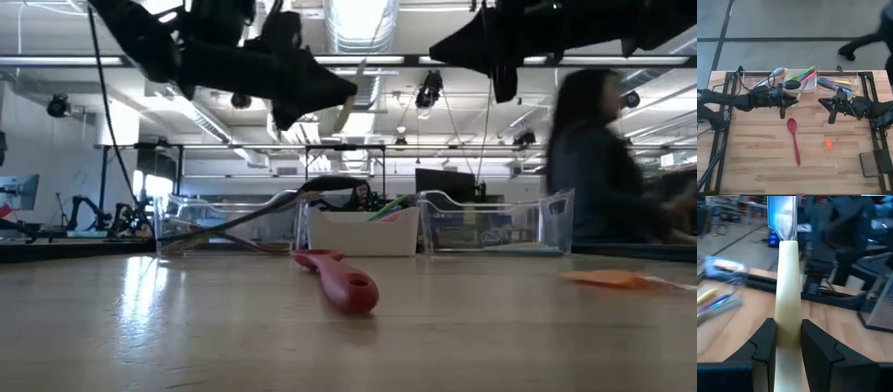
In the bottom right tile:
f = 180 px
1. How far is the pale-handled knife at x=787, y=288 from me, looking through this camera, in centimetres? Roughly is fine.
10 cm.
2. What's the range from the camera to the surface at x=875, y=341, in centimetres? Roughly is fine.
It's roughly 48 cm from the lens.
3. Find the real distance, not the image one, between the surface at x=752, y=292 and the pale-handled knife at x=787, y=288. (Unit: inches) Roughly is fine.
Approximately 19 in.
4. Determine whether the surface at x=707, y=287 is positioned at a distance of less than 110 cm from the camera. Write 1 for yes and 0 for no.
1
